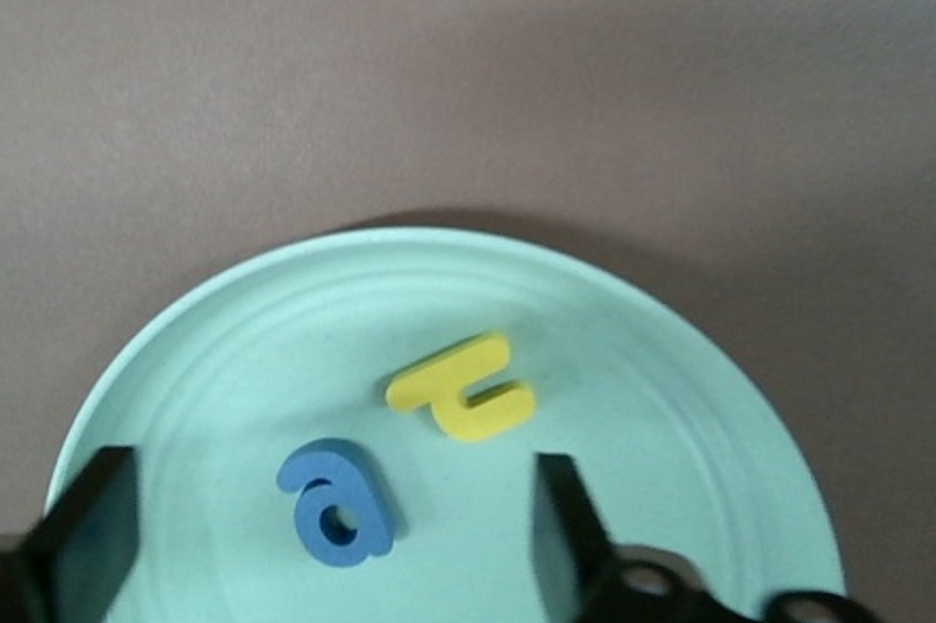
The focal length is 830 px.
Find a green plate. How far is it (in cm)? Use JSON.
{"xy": [658, 443], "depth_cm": 21.0}
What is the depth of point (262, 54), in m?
0.217
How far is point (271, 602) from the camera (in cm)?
23.2
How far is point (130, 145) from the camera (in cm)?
22.4
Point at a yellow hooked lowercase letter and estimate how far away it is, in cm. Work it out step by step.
Location: (460, 381)
Opposite edges: (440, 354), (480, 441)
Apparent span = √((480 - 440)² + (441 - 354)²) = 96 px
Actual span ≈ 2.4 cm
Depth = focal length · actual span / apparent span = 830 · 2.4 / 96 = 20.8 cm
